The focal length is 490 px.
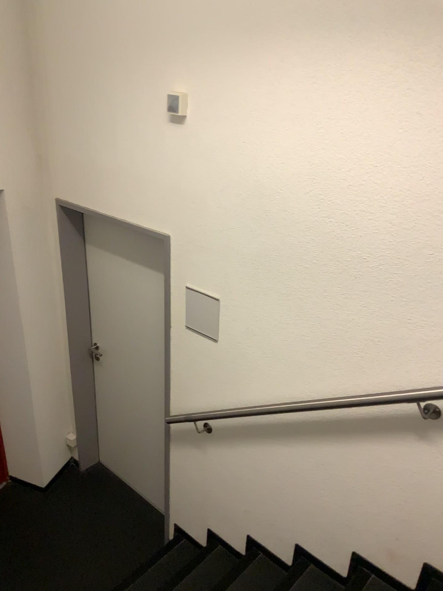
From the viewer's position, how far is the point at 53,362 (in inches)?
129

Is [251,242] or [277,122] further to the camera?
[251,242]

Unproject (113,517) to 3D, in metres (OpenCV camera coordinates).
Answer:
(-0.71, 1.50, 3.22)

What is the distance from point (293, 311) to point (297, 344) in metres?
0.14

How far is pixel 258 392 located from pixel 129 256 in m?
1.13

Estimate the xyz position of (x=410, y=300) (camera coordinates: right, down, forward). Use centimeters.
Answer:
(62, 4, 159)

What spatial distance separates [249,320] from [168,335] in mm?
737

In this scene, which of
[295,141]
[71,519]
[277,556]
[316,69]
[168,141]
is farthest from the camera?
[71,519]

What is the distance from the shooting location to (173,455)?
2.79 metres

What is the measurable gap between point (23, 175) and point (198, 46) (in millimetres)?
1328

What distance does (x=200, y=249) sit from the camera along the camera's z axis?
7.18ft

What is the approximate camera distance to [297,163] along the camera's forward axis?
1747 millimetres

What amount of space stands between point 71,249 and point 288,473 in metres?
1.87

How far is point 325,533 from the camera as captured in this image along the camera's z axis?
214 cm

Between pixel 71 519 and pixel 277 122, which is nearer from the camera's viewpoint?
pixel 277 122

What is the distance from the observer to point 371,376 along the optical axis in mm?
1783

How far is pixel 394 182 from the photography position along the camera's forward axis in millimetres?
1530

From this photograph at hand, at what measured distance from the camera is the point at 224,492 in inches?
101

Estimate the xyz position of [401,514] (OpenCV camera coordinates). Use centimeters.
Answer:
(68, 85, 185)

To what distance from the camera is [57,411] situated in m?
3.40

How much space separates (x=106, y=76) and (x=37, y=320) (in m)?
1.56

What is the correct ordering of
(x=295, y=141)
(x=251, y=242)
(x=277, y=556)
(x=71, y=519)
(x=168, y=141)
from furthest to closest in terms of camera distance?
(x=71, y=519)
(x=277, y=556)
(x=168, y=141)
(x=251, y=242)
(x=295, y=141)

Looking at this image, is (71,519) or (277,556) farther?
(71,519)
